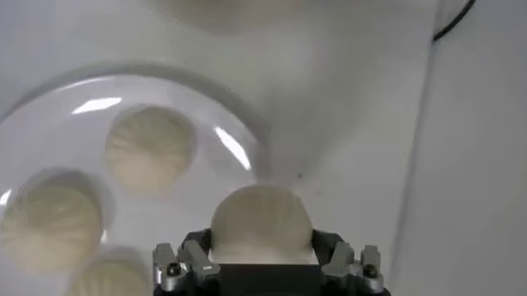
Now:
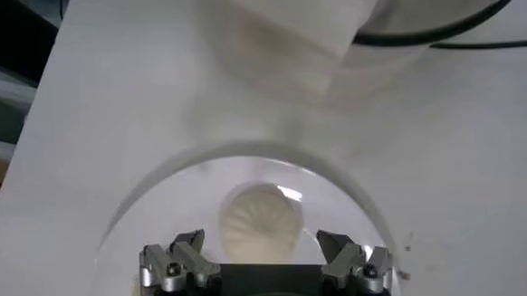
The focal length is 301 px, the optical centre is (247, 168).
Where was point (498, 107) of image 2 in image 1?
[390, 48]
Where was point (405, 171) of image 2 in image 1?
[300, 102]
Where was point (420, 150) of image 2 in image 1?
[316, 83]
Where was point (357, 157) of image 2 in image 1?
[255, 85]
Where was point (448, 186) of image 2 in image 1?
[339, 118]
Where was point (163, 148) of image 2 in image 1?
[47, 63]
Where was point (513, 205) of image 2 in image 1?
[393, 138]
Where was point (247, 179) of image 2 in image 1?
[139, 100]
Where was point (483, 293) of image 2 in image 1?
[358, 214]
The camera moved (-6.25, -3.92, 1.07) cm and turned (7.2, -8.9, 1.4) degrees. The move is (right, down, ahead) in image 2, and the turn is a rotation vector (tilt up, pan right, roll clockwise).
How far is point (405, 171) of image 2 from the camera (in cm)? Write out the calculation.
Match in image 1: (300, 102)
Lens distortion: small
With the camera's turn undone = (300, 102) rotated by (-7.2, 8.9, -1.4) degrees = (347, 137)
Parallax in x = 347 - 405 = -58 px
Pixels from centre = 347 - 247 = 100 px
Depth = (focal length * move right - pixels from centre * move ahead) / parallax = (301 * (-6.25) - 100 * 1.07) / (-58) = (-1881.25 - 107) / (-58) = -1988.25 / (-58) = 34.3 cm
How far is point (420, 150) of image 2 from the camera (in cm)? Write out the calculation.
Match in image 1: (316, 83)
Lens distortion: small
With the camera's turn undone = (316, 83) rotated by (-7.2, 8.9, -1.4) degrees = (363, 117)
Parallax in x = 363 - 420 = -57 px
Pixels from centre = 363 - 247 = 116 px
Depth = (focal length * move right - pixels from centre * move ahead) / parallax = (301 * (-6.25) - 116 * 1.07) / (-57) = (-1881.25 - 124.12) / (-57) = -2005.37 / (-57) = 35.2 cm
